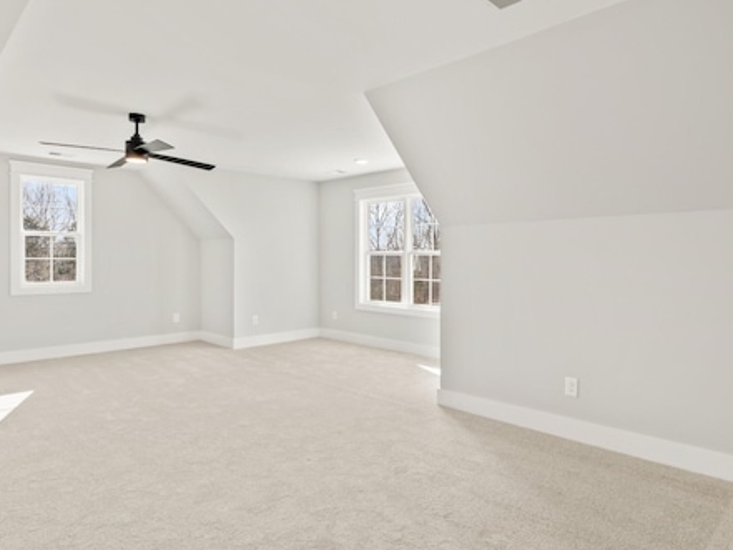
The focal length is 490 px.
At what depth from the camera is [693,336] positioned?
2945 millimetres

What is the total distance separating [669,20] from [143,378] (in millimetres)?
5147

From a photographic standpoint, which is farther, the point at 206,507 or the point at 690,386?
the point at 690,386

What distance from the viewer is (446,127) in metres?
3.34

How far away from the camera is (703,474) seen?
2874mm

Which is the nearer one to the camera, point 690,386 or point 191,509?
point 191,509

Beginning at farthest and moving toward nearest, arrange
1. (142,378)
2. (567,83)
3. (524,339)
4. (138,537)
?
1. (142,378)
2. (524,339)
3. (567,83)
4. (138,537)

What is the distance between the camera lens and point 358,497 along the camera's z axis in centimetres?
260

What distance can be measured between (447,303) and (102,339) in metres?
4.75

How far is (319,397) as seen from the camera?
172 inches

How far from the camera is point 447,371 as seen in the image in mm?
4112

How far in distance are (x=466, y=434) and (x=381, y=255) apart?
12.0 feet

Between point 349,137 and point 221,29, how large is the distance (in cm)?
227

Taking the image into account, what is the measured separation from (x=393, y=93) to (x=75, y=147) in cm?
328

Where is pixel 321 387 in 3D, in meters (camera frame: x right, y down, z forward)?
(-0.43, 1.08, 4.69)

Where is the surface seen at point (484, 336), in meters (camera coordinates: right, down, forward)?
(0.94, 0.49, 3.90)

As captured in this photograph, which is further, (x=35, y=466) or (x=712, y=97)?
(x=35, y=466)

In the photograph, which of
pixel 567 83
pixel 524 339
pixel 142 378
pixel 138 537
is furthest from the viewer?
pixel 142 378

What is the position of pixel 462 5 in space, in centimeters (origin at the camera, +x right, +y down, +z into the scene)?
(45, -127, 226)

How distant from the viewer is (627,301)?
3186 mm

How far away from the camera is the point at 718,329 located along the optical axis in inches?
113

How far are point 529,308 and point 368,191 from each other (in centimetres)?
360

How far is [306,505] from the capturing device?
2.51m
